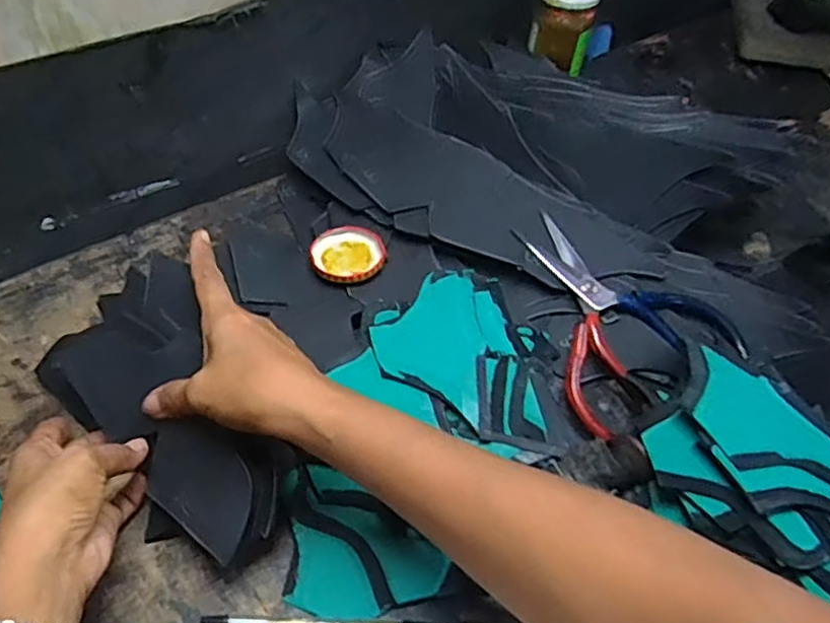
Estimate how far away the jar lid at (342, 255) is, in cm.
51.5
